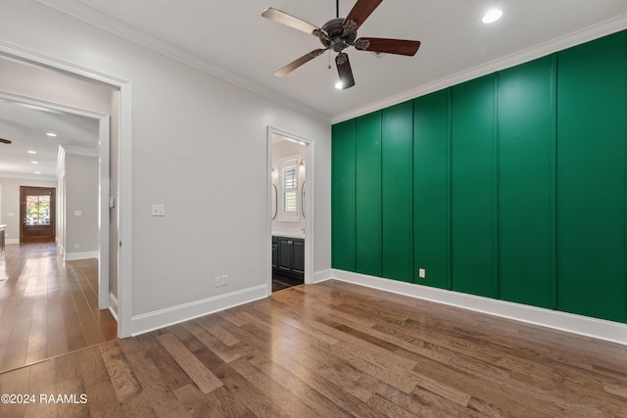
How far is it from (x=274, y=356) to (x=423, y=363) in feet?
4.06

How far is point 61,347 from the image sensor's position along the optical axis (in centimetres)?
227

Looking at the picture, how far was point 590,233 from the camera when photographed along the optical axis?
252cm

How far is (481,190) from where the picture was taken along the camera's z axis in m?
3.15

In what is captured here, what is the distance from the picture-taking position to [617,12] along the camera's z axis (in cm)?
226

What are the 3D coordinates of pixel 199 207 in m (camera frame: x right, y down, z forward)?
(-1.35, -0.02, 2.96)

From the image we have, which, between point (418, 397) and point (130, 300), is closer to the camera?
point (418, 397)

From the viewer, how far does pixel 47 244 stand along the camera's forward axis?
408 inches

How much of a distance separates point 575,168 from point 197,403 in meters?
3.97

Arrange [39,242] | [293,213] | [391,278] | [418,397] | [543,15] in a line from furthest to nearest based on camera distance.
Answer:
[39,242]
[293,213]
[391,278]
[543,15]
[418,397]

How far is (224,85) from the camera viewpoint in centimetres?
321

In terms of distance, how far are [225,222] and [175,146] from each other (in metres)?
1.05

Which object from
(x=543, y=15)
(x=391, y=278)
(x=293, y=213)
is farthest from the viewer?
(x=293, y=213)

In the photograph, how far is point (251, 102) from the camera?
3.49 meters

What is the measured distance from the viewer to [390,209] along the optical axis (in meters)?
4.02

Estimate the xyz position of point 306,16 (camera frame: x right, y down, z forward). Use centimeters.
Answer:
(-7, -178, 231)

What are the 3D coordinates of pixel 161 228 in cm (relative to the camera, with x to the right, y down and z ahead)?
(-163, 21, 267)

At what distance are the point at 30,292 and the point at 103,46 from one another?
391 centimetres

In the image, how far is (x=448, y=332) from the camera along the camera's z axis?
2.59m

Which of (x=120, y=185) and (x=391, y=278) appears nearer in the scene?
(x=120, y=185)

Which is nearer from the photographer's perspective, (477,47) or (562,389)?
(562,389)

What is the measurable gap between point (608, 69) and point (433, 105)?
163 centimetres

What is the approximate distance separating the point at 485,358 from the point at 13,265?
9.10 metres
